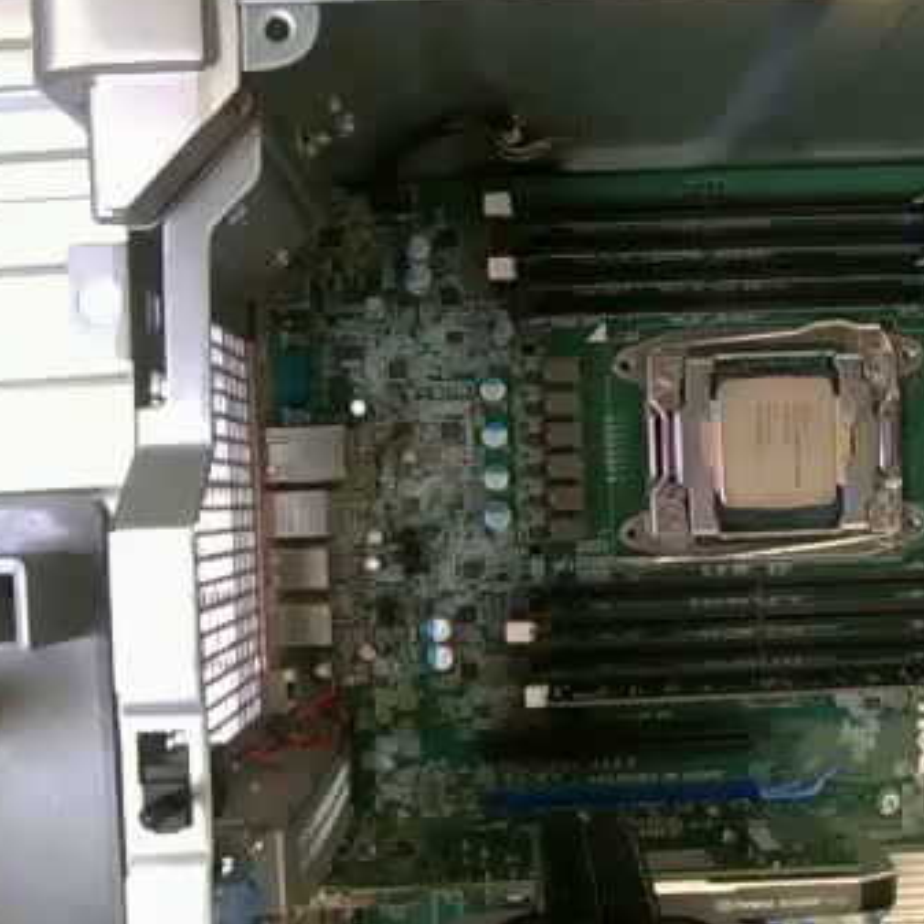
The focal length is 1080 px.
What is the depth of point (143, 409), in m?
0.223
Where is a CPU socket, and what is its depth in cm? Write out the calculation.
Position in the image: (771, 426)
Edges: (648, 440), (900, 440)
Apparent size = 900 - 648 = 252 px
True size: about 8.3 cm
Distance from the camera = focal length * true size / apparent size = 1080 * 8.3 / 252 = 35.6 cm
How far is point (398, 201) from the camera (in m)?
0.357
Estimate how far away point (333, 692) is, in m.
0.352
